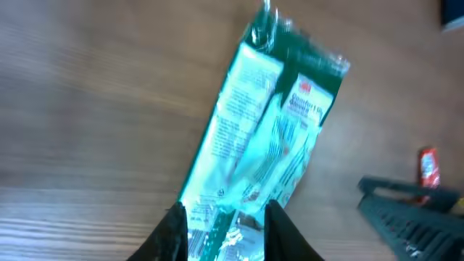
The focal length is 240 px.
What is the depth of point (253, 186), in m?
0.235
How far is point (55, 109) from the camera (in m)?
0.201
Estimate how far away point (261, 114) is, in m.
0.250
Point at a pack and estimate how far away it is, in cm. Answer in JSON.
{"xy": [262, 124], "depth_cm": 24.0}
